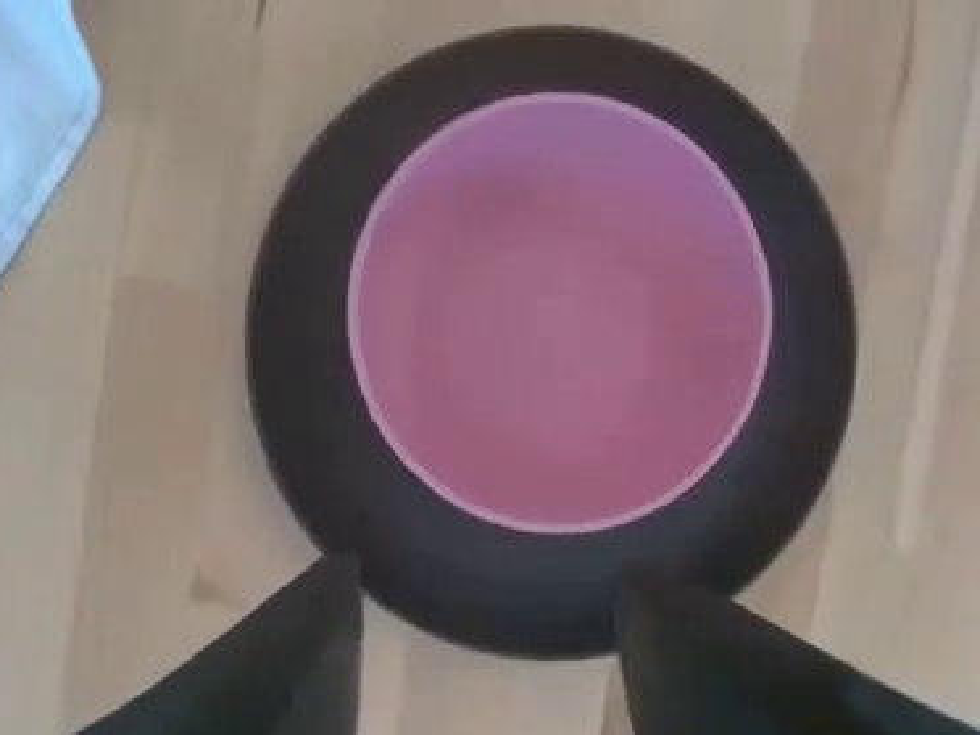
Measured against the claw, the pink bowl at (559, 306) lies right.
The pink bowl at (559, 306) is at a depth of 35.5 centimeters.
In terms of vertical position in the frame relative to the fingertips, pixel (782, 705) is further down.
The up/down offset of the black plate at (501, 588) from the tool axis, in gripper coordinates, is 11.1 centimeters down.
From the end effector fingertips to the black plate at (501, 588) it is 24.3 centimeters.
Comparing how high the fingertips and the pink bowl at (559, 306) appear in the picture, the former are lower.
